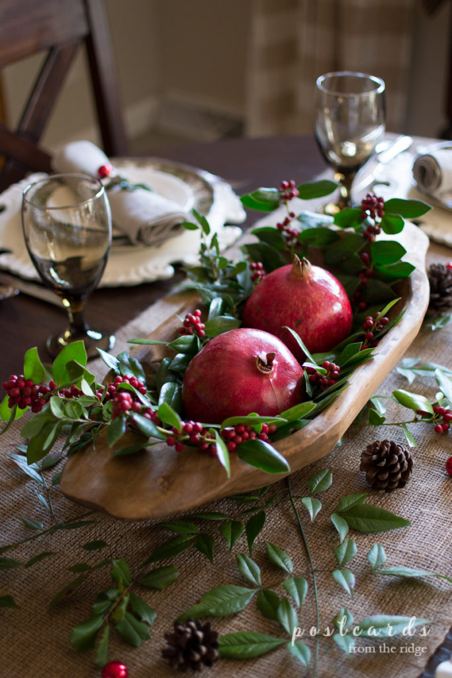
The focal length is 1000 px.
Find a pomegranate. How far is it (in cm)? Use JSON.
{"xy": [242, 377], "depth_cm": 84.2}
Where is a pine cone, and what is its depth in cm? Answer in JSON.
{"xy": [191, 645], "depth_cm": 75.7}
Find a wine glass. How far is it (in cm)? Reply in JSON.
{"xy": [69, 248], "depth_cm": 103.3}
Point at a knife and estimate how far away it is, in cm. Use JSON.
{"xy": [384, 161], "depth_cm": 141.4}
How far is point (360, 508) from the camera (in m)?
0.856
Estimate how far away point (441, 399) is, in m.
0.970
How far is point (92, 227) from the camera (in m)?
1.028
